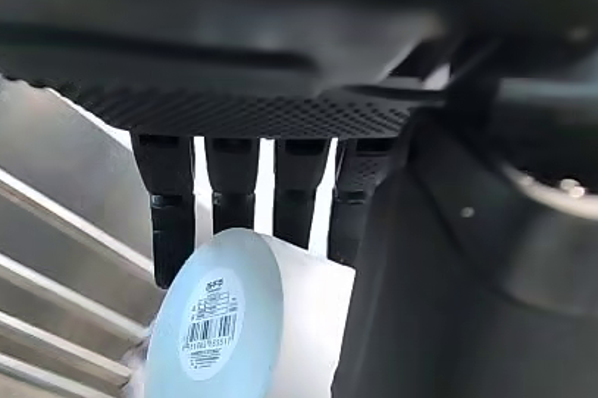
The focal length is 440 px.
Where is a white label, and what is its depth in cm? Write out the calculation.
Location: (210, 329)
Edges: (206, 377), (218, 269)
Apparent size = √((218 − 206)² + (377 − 269)²) = 109 px
Physical size ≈ 2.8 cm
Distance from the camera = focal length × physical size ÷ apparent size = 440 × 2.8 ÷ 109 = 11.3 cm
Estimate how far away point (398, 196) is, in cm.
5.4
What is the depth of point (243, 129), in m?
0.086
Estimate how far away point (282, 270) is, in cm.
9.9
